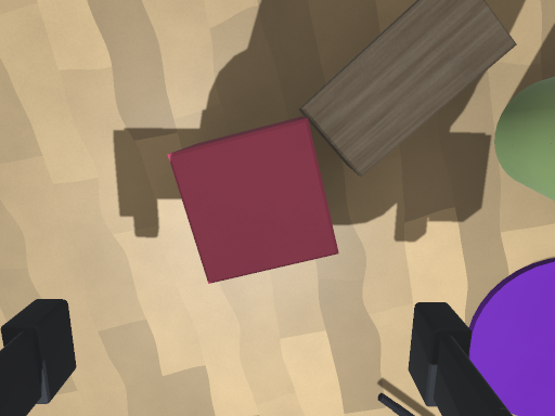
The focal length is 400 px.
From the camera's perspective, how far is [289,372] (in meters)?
0.208

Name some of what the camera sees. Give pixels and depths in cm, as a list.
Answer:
- block [255, 199]: 13.7 cm

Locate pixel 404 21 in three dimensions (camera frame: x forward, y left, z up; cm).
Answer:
(13.4, -4.3, 6.2)

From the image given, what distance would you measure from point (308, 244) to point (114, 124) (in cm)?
10.5

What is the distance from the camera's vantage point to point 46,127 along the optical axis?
18.0 cm

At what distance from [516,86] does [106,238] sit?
7.79 inches

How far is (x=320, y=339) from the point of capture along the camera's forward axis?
203mm

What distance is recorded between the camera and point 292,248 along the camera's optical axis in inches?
5.53

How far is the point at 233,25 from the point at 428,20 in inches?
3.10

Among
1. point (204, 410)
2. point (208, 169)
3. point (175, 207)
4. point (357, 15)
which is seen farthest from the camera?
point (204, 410)

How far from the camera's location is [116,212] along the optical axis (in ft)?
0.620

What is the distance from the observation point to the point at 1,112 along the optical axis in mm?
179

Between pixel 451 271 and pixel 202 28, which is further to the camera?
pixel 451 271

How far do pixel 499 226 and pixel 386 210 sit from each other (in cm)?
5.4

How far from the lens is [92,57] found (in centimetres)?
17.3

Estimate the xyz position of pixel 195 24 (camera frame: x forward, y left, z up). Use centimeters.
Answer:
(16.9, 3.5, 7.8)

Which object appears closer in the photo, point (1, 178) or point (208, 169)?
point (208, 169)

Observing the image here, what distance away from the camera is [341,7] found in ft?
0.546
